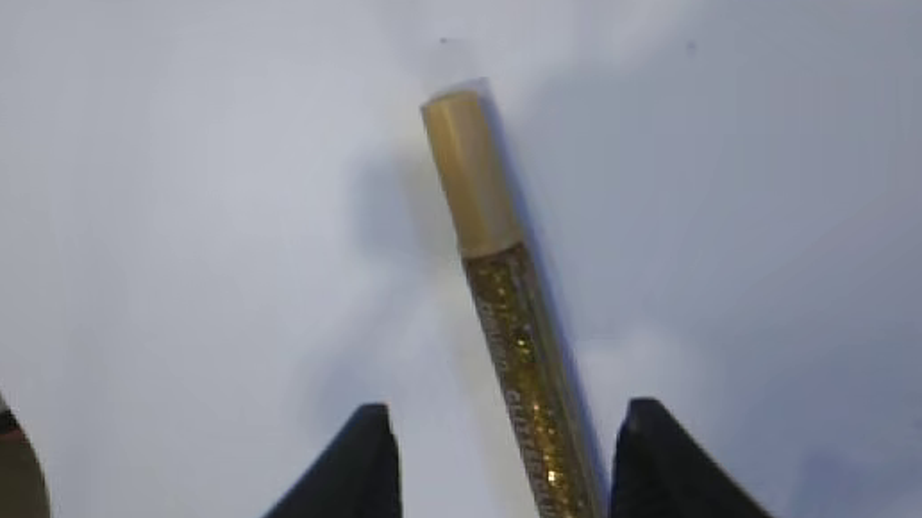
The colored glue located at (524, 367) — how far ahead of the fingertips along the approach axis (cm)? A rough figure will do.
5 cm
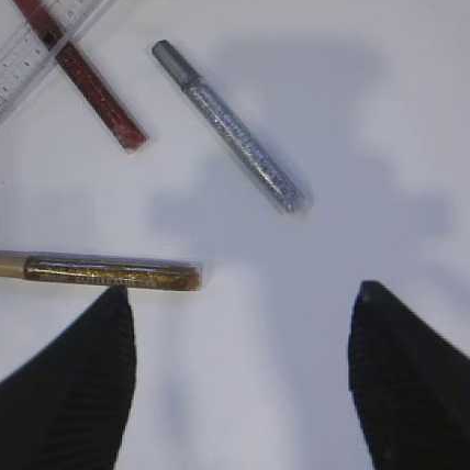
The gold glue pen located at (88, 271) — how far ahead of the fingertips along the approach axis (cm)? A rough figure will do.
16 cm
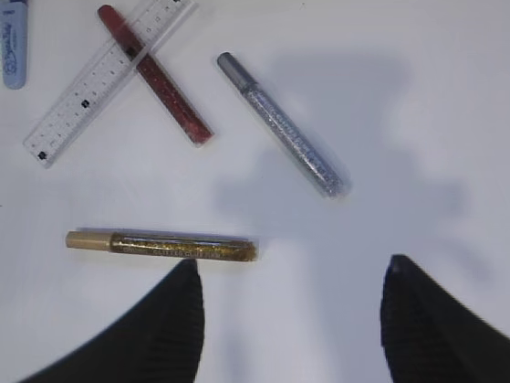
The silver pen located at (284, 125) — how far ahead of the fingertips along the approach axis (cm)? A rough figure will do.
19 cm
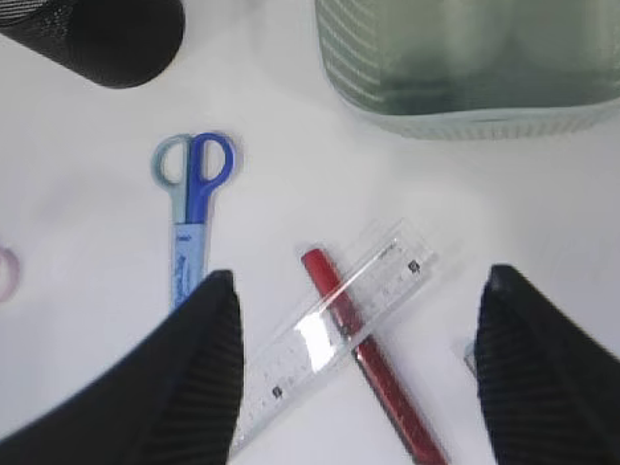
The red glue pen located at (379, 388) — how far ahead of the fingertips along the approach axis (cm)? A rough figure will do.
15 cm
